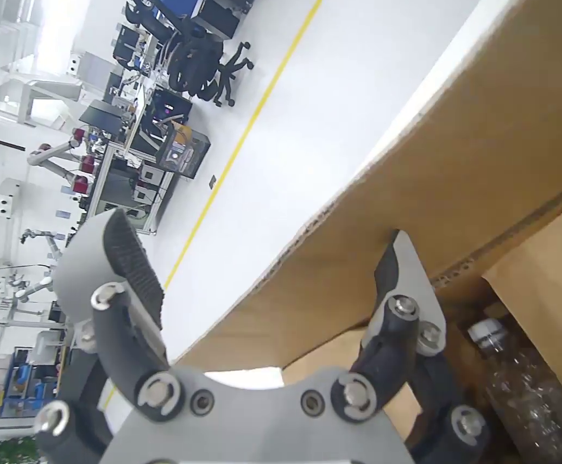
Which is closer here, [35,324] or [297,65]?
[297,65]

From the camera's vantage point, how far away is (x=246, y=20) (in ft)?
8.559

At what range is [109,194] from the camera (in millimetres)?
3016

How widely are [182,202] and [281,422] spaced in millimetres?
3046

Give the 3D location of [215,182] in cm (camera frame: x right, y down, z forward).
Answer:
(-59.2, -45.2, 231.6)

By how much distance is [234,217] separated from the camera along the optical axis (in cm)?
193.8

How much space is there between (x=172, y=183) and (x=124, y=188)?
60.2 cm

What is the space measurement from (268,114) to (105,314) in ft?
6.614

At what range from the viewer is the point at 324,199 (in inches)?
51.81

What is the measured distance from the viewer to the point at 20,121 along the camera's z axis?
4.329 metres

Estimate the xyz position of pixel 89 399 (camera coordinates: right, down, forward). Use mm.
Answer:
(-55, 49, 70)

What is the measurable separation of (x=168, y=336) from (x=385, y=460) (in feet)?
8.977

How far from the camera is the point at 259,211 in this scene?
171.9 centimetres

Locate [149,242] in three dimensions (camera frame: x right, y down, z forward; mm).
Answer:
(-1917, 151, 3638)

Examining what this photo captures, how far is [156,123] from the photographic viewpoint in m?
3.162

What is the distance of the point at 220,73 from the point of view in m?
2.352

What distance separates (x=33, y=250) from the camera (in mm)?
4330

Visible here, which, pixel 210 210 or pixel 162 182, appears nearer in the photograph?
pixel 210 210

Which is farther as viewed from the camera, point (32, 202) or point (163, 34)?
point (32, 202)

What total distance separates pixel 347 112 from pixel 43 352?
18.199ft

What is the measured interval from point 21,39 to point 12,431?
23.641ft

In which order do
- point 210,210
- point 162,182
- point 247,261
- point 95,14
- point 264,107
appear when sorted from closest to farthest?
point 247,261 < point 264,107 < point 210,210 < point 162,182 < point 95,14

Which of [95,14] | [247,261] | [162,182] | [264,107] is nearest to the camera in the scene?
[247,261]
